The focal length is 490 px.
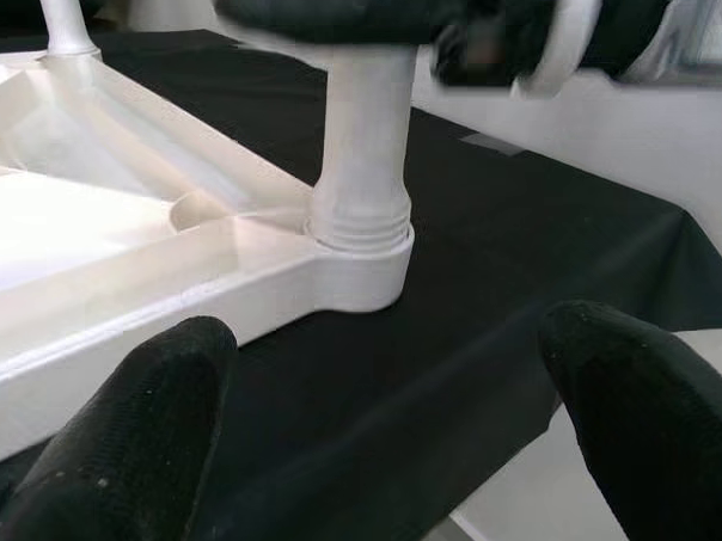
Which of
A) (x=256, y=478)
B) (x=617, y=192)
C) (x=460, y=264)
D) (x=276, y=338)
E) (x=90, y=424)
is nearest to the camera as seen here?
(x=90, y=424)

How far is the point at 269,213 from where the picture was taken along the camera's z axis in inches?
9.96

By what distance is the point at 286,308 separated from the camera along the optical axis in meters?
0.23

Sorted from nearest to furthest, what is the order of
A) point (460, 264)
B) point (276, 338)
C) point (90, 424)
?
point (90, 424) < point (276, 338) < point (460, 264)

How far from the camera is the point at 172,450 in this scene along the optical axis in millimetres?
69

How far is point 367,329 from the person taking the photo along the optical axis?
240 millimetres

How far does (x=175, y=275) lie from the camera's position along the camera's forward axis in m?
0.21

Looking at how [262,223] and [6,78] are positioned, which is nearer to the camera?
[262,223]

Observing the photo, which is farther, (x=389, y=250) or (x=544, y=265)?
(x=544, y=265)

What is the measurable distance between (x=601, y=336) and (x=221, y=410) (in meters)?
0.07

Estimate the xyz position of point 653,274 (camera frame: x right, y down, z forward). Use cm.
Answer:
(24.1, 0.3, 40.4)

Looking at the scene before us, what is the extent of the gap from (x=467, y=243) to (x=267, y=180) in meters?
0.14

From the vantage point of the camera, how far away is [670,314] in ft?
1.43

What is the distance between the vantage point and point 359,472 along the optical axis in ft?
0.65

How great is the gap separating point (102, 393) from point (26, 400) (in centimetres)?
12.6

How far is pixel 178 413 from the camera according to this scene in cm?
7.2

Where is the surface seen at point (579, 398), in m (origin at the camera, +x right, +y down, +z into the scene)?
(0.038, 0.023, 0.086)

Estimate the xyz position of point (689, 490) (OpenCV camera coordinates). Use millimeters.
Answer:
(43, 29, 64)

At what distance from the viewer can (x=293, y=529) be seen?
17.7 cm

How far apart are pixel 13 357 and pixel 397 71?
0.583ft

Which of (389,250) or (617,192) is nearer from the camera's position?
(389,250)

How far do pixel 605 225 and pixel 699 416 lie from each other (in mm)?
366

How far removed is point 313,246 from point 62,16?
1.484 feet
